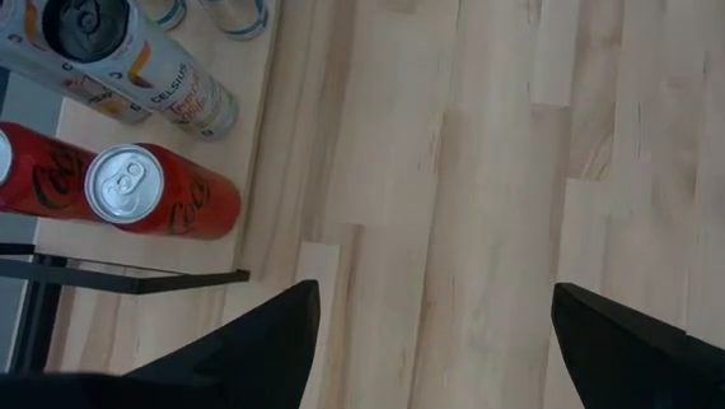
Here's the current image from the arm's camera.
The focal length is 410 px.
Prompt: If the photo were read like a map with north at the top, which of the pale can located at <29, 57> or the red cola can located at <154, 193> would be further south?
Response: the red cola can

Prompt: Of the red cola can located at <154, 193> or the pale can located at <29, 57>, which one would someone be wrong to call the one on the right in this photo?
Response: the pale can

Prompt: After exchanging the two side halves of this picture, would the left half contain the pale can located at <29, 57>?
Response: no

